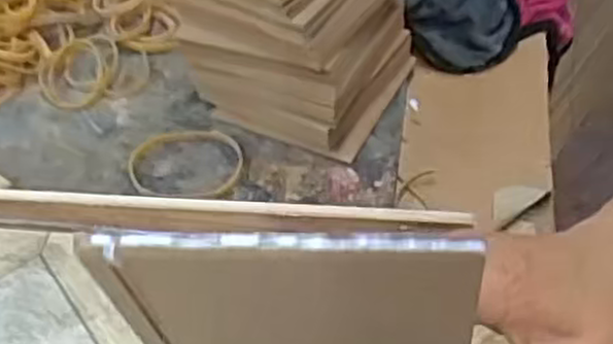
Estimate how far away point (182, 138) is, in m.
0.503
